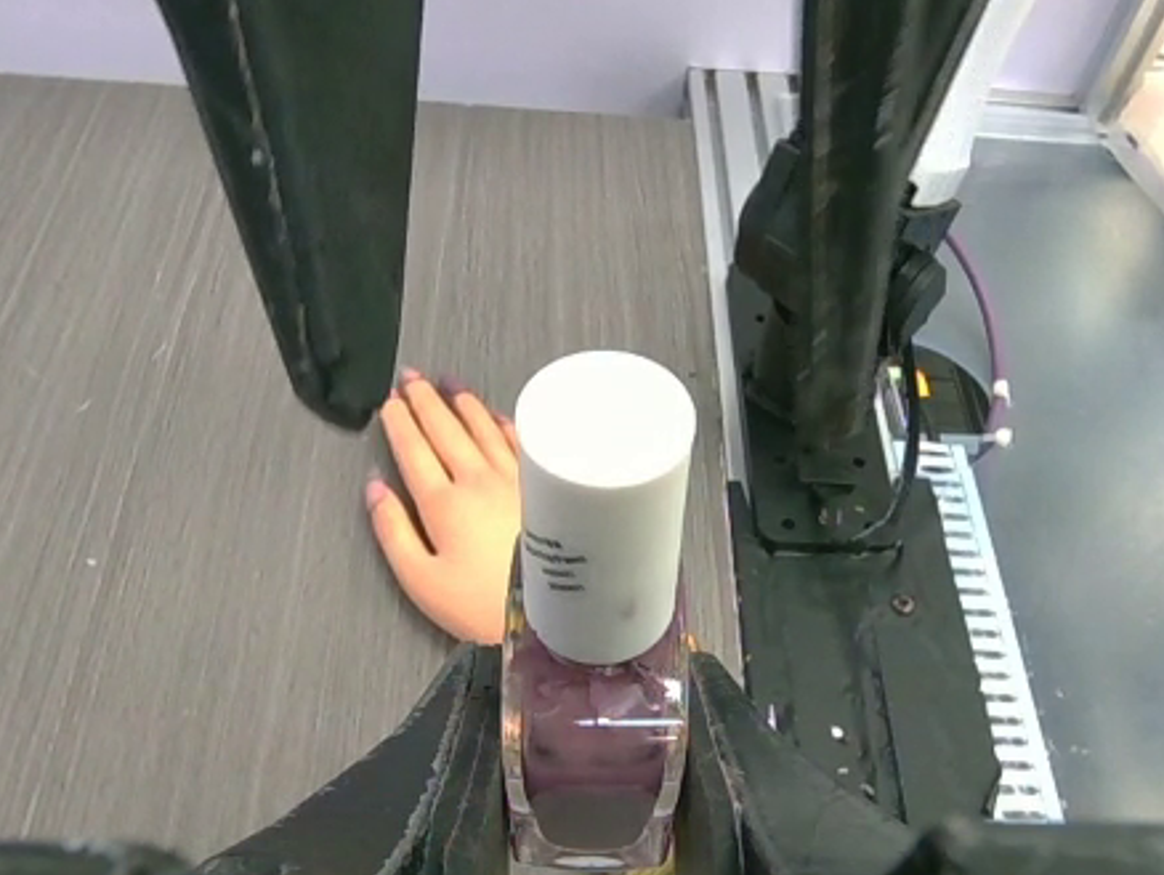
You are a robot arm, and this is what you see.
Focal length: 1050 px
To grasp the white cap at <601, 416>, the gripper must open about 14mm.
The 3D distance between the white cap at <601, 416> and the bottle at <596, 631> comes to 23mm.
